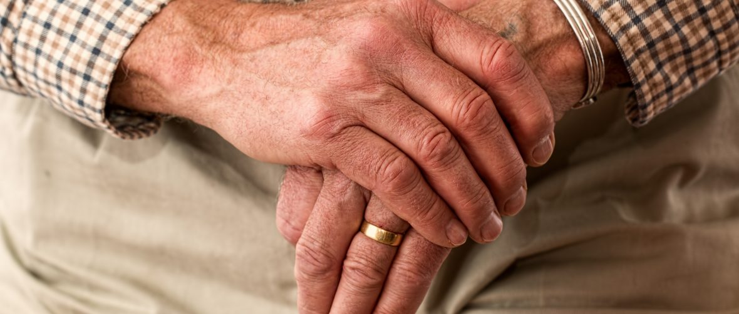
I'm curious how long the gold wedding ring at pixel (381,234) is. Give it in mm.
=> approximately 22 mm
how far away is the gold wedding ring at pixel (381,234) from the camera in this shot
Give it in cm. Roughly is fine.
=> approximately 53 cm
